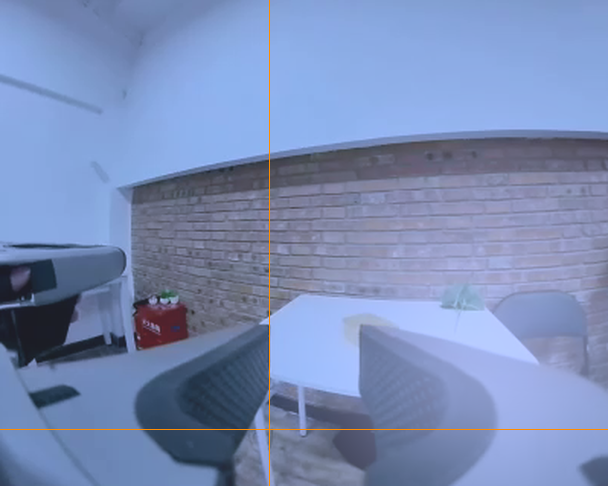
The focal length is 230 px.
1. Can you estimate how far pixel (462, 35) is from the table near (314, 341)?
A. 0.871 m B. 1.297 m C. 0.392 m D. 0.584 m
B.
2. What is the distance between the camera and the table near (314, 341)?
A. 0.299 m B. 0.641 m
B.
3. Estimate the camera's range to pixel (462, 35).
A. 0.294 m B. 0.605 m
B.
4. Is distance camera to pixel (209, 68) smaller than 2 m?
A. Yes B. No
A.
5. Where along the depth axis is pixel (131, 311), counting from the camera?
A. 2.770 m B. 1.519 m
B.
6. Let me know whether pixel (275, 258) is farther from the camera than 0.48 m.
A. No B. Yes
B.
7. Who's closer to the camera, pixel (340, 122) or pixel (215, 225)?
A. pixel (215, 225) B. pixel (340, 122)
B.
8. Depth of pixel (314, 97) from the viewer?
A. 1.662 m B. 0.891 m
B.
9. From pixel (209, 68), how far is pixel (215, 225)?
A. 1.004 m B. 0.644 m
A.
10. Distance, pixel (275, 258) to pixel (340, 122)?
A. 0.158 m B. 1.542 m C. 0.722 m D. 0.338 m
C.
